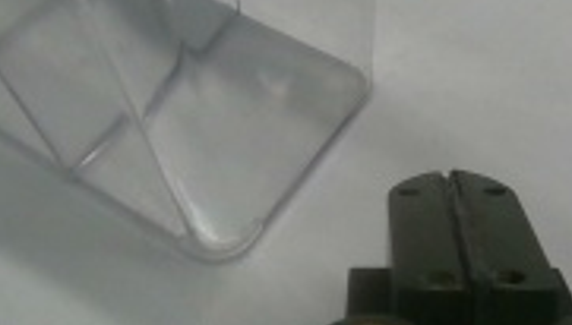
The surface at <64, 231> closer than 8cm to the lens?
No.

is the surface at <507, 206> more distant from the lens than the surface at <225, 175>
No.

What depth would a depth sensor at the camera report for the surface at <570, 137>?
Around 14.9cm.

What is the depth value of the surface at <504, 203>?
That's 9.3cm.

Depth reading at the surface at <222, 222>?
Approximately 14.4cm.

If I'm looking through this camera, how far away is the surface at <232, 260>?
Its depth is about 14.1cm.

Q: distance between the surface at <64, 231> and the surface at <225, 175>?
Best guess: 3.5cm.

